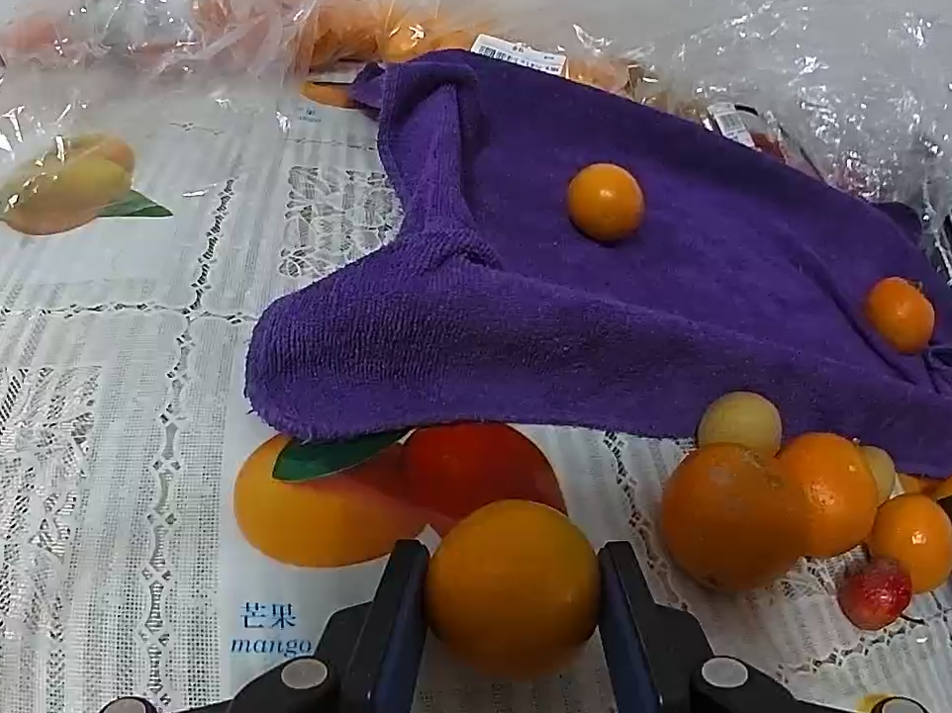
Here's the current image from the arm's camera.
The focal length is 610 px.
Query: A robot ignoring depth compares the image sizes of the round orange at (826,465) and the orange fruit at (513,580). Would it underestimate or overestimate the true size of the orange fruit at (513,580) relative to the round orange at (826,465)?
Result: overestimate
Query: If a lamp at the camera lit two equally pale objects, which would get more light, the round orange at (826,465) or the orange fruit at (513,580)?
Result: the orange fruit
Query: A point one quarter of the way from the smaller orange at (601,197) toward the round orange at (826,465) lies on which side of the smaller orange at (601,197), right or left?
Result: right
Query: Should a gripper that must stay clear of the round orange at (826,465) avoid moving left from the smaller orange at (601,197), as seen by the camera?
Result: no
